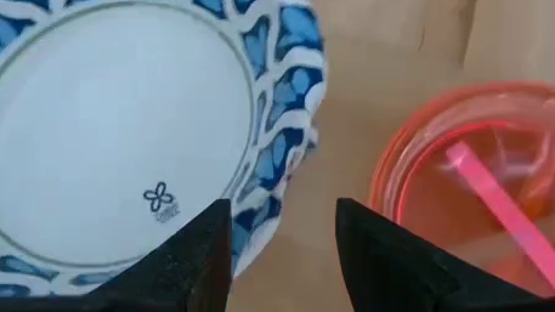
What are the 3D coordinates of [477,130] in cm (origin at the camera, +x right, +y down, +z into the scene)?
(10.7, -1.4, 21.7)

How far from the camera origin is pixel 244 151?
18.0cm

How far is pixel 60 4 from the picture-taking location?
0.604ft

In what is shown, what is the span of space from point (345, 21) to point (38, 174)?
0.224 metres

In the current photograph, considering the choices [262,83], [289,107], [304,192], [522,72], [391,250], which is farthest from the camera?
[522,72]

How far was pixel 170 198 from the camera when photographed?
0.177m

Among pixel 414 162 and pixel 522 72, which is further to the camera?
pixel 522 72

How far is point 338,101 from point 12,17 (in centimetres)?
17.0

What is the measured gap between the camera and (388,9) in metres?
0.293

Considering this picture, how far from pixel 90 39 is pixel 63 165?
6.6cm

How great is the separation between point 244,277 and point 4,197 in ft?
0.382

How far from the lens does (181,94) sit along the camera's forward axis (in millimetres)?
192

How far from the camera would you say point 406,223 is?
0.201 m

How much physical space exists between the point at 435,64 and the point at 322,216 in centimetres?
11.2

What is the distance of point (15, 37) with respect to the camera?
0.177 m

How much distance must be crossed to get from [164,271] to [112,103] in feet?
0.485

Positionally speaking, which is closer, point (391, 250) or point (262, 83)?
point (391, 250)

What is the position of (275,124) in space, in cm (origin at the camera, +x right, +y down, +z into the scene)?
(-0.1, -1.3, 15.5)

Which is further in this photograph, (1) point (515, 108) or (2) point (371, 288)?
(1) point (515, 108)

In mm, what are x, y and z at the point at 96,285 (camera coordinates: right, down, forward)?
(-71, 51, 150)

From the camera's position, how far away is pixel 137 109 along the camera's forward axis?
0.190 meters

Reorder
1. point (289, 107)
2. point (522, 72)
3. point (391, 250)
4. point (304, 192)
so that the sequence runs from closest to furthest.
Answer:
1. point (391, 250)
2. point (289, 107)
3. point (304, 192)
4. point (522, 72)

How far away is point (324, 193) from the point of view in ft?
0.679
